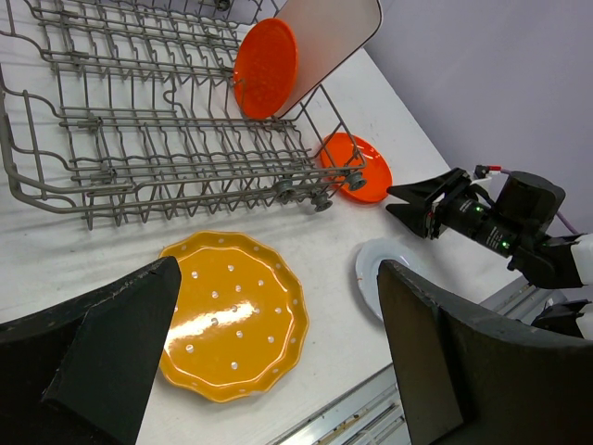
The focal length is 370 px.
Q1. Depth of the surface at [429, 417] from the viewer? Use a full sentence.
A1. From the lens, the surface at [429, 417] is about 0.093m away.

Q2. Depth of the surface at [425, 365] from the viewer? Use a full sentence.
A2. From the lens, the surface at [425, 365] is about 0.096m away.

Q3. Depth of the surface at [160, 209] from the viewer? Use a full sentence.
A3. From the lens, the surface at [160, 209] is about 0.447m away.

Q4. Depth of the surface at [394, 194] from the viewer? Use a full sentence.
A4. From the lens, the surface at [394, 194] is about 0.615m away.

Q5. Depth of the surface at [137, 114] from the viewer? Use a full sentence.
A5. From the lens, the surface at [137, 114] is about 0.510m away.

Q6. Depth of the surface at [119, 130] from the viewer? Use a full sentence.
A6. From the lens, the surface at [119, 130] is about 0.483m away.

